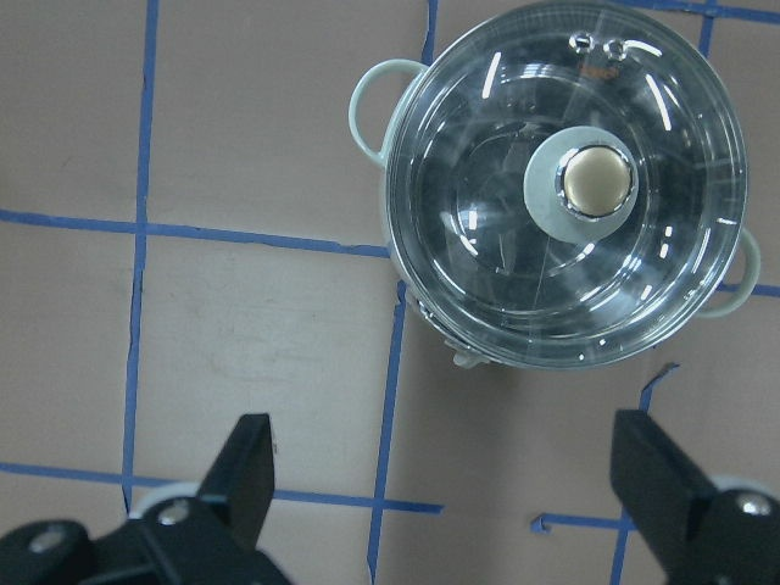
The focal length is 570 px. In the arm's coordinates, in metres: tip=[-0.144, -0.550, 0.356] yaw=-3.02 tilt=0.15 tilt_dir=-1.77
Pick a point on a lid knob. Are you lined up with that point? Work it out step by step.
Lid knob: pixel (597, 176)
Where the gripper would land: (403, 308)
Offset right in the picture ≈ 0.103 m
Offset up in the picture ≈ 0.090 m
Picture right, in the arm's axes = (cos(yaw), sin(yaw)) = (cos(-3.02), sin(-3.02)) = (-0.993, -0.121)
Picture up, in the arm's axes = (-sin(yaw), cos(yaw)) = (0.121, -0.993)
Move = offset right × picture right + offset up × picture up = 0.103 × (-0.993, -0.121) + 0.090 × (0.121, -0.993) = (-0.091, -0.102) m
Goal = tip + move = (-0.144, -0.550) + (-0.091, -0.102) = (-0.235, -0.652) m
Length of the move = √((-0.091)² + (-0.102)²) = 0.137 m
Lined up (within 0.02 m)? 0.137 ≥ 0.02, so no
